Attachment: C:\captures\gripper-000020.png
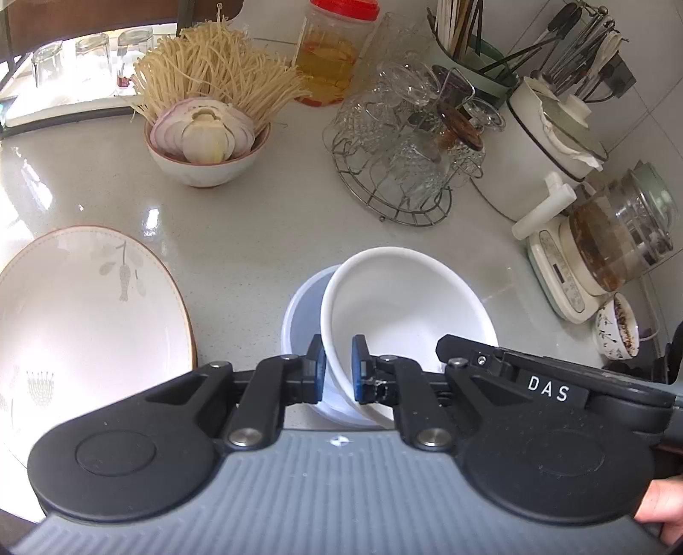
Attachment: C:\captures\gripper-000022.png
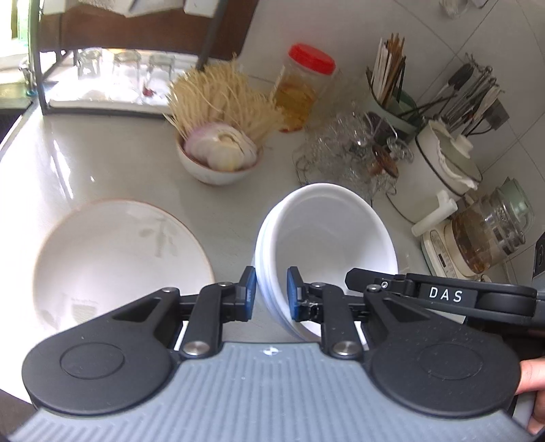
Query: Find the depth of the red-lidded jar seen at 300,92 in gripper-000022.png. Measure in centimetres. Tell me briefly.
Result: The depth is 43.9 cm.
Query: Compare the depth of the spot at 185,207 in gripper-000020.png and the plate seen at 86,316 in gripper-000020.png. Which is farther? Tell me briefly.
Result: I'd go with the spot at 185,207 in gripper-000020.png.
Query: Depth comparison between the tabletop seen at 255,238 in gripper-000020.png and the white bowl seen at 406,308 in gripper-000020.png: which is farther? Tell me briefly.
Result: The tabletop, it's more distant.
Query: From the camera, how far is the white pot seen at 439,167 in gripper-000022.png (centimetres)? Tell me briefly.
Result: Somewhere near 40.1 cm.
